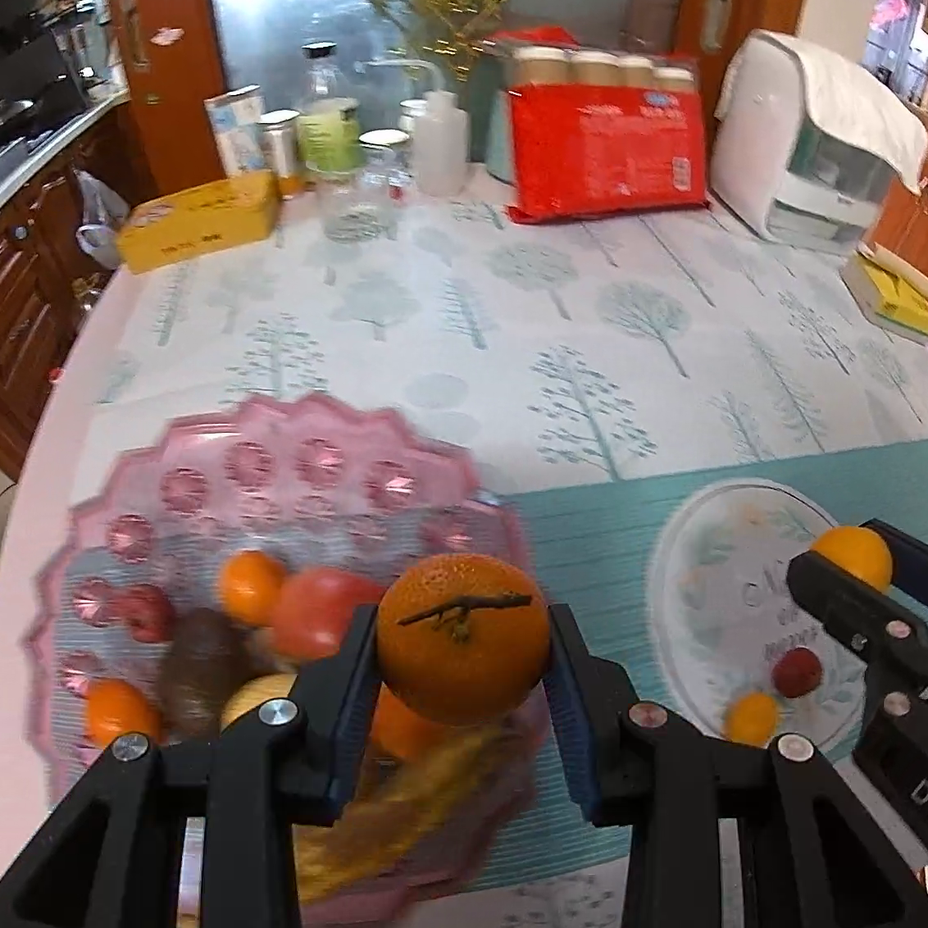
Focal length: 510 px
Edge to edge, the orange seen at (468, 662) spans 36mm.
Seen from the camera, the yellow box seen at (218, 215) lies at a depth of 435mm.
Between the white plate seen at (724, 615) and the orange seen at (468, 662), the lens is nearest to the orange.
